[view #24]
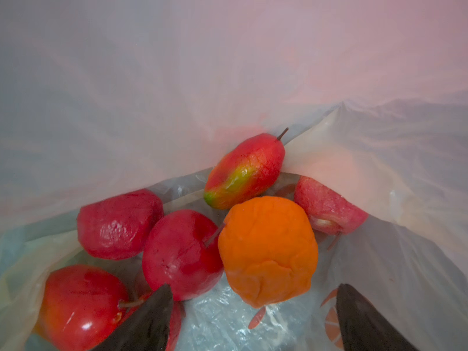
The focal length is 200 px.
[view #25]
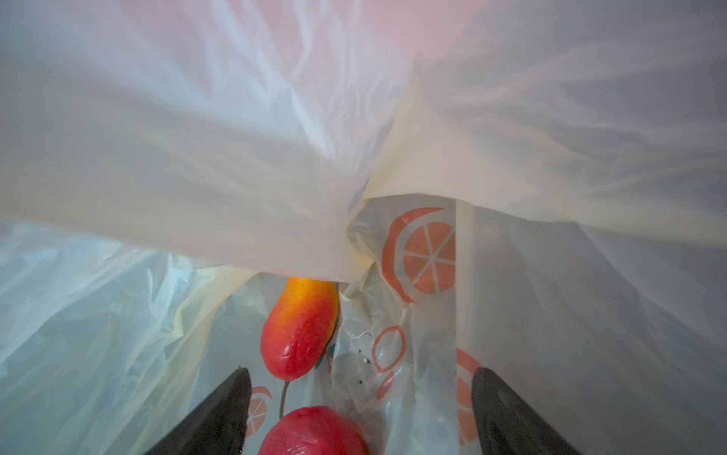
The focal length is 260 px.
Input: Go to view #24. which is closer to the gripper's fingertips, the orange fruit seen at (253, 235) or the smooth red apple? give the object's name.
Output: the orange fruit
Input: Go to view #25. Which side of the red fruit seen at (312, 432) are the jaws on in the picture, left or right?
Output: right
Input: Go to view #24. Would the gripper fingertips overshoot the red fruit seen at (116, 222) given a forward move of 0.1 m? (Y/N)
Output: Y
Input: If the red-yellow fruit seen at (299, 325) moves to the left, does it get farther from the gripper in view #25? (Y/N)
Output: Y
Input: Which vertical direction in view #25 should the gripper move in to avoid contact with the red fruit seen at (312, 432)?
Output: up
